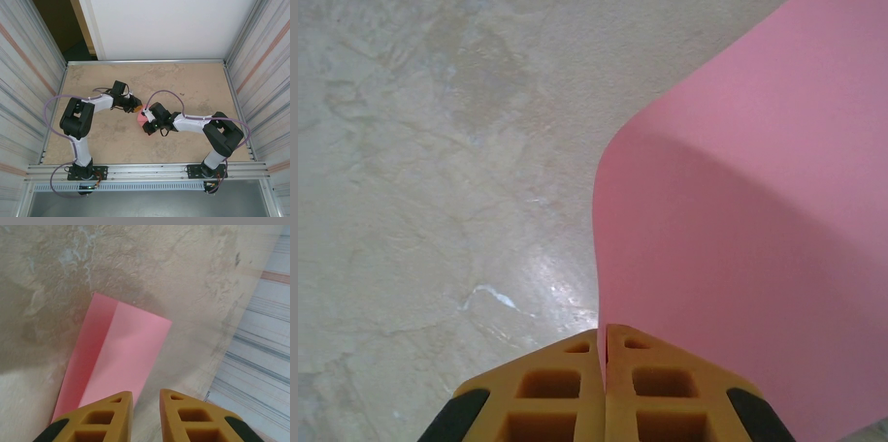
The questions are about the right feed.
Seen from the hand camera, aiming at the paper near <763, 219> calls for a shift up.
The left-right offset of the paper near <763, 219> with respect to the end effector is 4.6 centimetres to the right.
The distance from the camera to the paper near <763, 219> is 11.4 centimetres.
